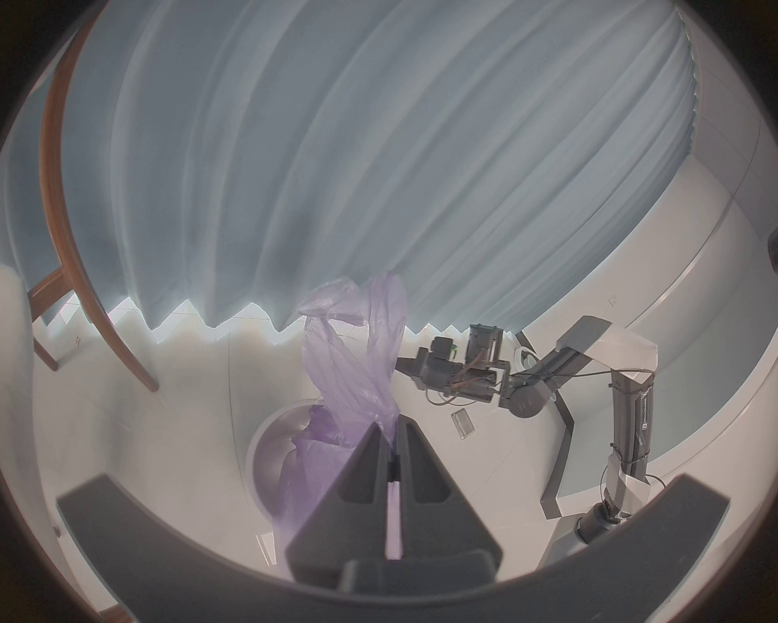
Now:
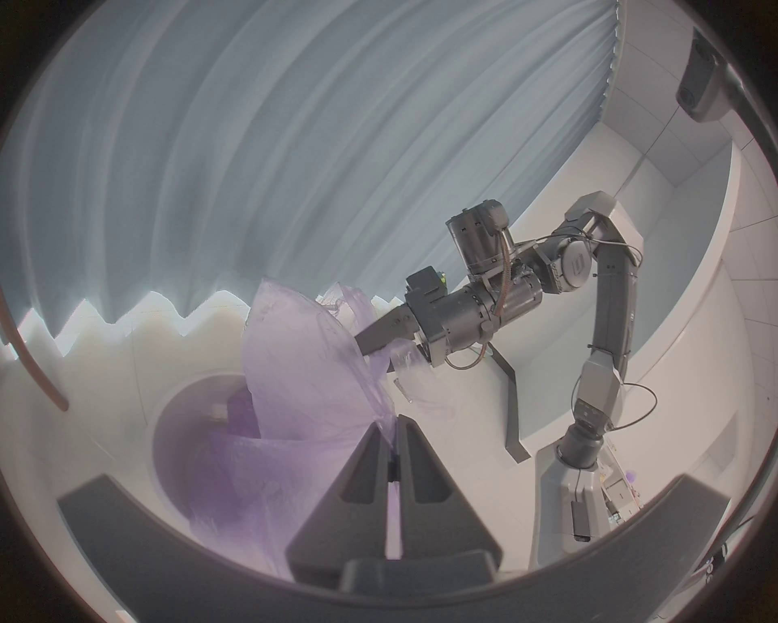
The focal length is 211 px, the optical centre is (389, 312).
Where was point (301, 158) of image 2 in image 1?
[400, 209]
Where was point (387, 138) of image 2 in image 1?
[483, 191]
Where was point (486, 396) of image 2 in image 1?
[537, 445]
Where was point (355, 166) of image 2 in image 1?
[449, 215]
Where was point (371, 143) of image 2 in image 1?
[466, 195]
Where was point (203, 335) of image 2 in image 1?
[292, 347]
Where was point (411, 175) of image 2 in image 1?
[502, 224]
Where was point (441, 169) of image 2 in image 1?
[531, 217]
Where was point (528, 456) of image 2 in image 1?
[558, 515]
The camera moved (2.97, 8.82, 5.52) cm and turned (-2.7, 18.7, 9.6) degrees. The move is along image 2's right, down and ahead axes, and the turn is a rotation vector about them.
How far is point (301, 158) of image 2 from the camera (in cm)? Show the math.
Same point in image 1: (400, 209)
Lens distortion: too large to triangulate
Depth ≈ 39.8 cm
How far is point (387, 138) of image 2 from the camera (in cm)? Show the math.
Same point in image 1: (483, 191)
Lens distortion: too large to triangulate
Depth ≈ 46.2 cm
